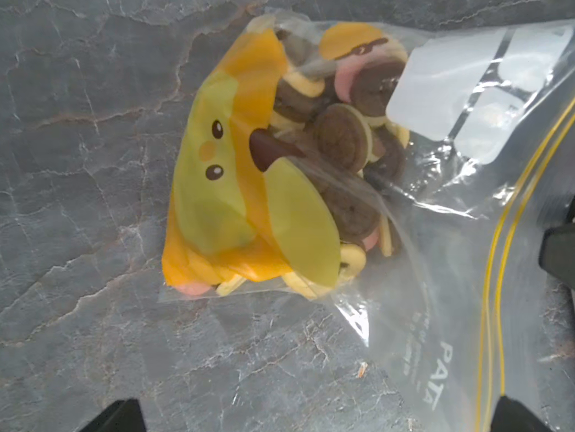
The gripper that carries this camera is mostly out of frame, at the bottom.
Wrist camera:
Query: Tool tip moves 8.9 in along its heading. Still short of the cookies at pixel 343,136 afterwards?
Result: No
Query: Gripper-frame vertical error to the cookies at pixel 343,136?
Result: Up 1.8 in
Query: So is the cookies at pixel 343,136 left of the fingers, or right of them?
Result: right
